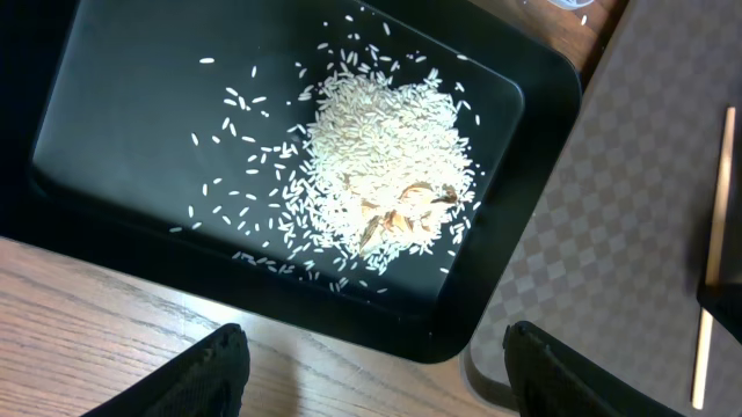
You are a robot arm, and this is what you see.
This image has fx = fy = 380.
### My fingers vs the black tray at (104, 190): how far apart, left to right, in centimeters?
left: 15 cm

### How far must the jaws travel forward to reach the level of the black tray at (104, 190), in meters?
0.12 m

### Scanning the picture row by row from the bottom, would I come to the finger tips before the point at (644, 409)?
no

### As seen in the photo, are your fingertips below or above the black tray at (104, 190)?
below

